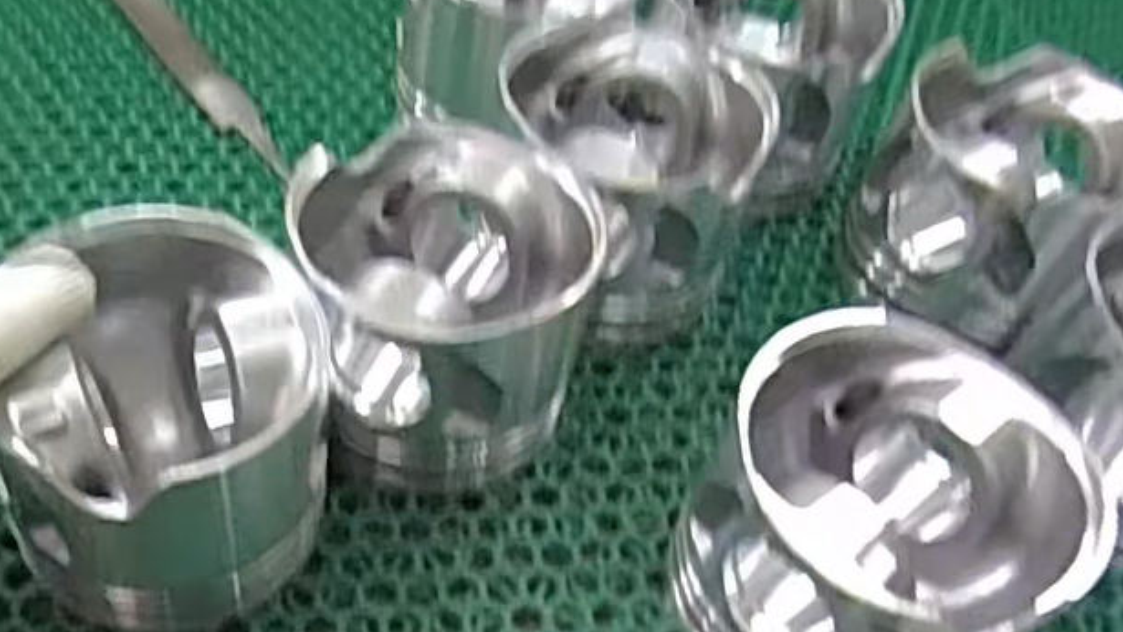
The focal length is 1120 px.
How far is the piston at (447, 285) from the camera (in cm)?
33.9
